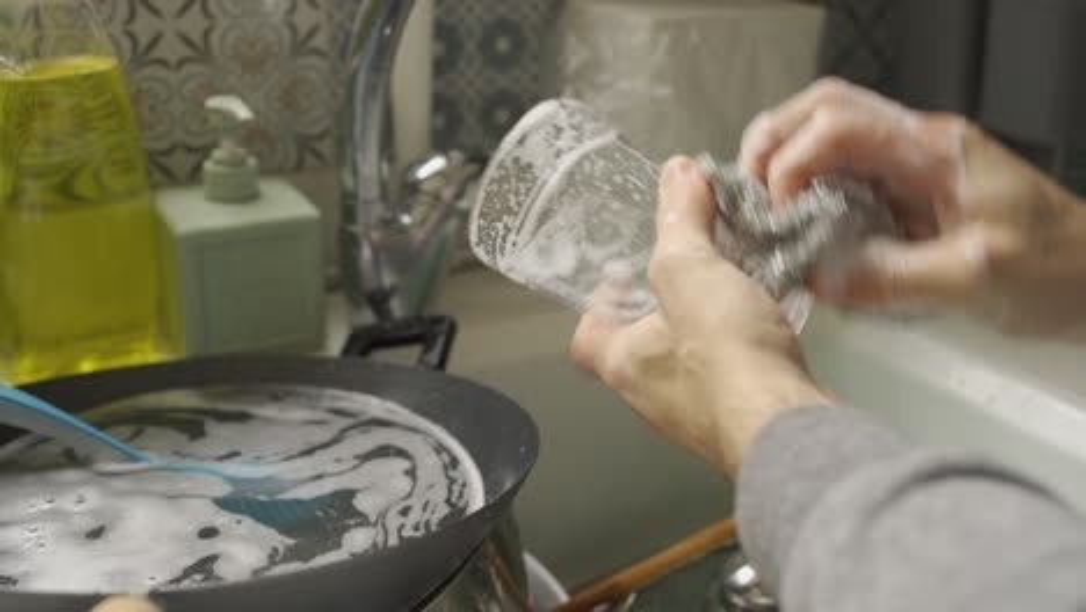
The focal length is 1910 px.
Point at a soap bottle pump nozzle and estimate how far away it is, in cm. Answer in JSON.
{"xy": [230, 154], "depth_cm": 110.8}
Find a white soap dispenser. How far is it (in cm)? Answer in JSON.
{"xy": [242, 251], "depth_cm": 110.2}
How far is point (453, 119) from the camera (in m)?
1.30
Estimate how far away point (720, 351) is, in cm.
78.0
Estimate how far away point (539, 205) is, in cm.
89.0
